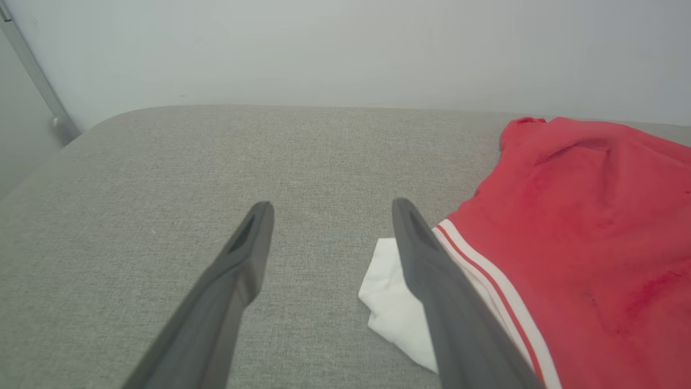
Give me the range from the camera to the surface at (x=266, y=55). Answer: 55.6 cm
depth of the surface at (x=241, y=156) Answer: 32.5 cm
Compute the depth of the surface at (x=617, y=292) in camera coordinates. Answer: 20.1 cm
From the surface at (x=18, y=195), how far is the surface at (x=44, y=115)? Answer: 45.5 cm
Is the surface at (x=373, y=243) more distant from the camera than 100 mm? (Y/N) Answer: Y
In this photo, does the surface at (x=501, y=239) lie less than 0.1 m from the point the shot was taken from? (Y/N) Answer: N
